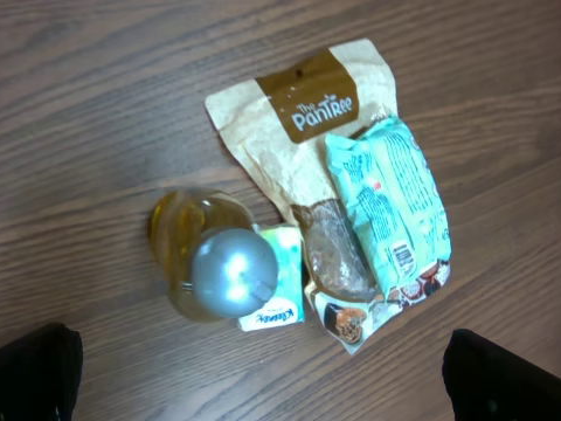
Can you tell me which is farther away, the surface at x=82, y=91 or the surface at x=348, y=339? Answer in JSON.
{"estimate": "surface at x=348, y=339"}

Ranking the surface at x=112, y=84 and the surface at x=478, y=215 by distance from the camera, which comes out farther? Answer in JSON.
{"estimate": "surface at x=478, y=215"}

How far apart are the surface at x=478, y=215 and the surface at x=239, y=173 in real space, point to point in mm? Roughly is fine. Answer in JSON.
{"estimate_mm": 245}

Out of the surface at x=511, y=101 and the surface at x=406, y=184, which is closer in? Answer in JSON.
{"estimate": "surface at x=406, y=184"}

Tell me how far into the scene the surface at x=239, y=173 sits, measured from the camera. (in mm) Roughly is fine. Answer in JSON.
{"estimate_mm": 294}

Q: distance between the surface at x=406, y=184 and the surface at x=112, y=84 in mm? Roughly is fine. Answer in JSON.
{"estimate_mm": 222}

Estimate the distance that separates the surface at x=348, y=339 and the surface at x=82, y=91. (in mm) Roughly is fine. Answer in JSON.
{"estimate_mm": 263}

